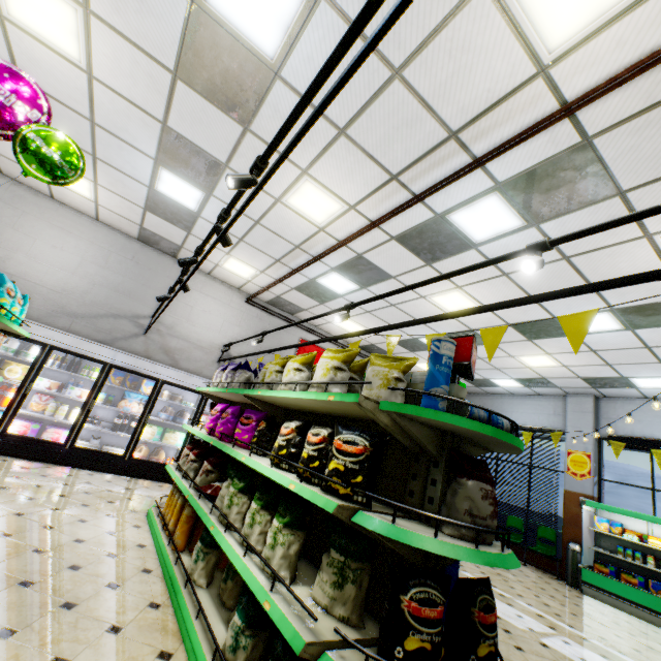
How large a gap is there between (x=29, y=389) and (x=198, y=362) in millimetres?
3293

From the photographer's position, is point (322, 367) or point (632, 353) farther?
point (632, 353)

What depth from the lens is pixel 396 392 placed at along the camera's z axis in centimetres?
229

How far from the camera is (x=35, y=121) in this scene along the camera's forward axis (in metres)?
2.90

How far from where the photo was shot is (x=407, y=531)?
5.14 feet

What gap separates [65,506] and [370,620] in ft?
14.6

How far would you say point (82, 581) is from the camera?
2.83 metres

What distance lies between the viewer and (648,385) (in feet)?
26.7

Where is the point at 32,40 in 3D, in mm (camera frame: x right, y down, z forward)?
(-3462, -3366, 3840)

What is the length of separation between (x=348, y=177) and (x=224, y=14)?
2.06 metres

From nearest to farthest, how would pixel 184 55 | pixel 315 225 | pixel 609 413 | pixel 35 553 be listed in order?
pixel 35 553
pixel 184 55
pixel 315 225
pixel 609 413

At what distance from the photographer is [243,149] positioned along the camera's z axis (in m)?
4.52

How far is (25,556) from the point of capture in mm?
2971

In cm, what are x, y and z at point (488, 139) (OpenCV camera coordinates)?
(167, -202, 351)

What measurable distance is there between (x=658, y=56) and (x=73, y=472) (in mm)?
9145

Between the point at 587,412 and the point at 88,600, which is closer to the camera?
the point at 88,600

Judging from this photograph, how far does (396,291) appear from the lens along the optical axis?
3619 mm

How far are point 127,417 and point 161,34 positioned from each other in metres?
6.66

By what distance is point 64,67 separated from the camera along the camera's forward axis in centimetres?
406

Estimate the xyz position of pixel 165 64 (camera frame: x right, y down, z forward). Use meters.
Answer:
(-1.83, -2.96, 3.68)

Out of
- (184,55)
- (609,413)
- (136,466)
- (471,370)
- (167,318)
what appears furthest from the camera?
(609,413)

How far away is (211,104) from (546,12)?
3.44 m

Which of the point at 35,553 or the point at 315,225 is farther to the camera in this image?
the point at 315,225
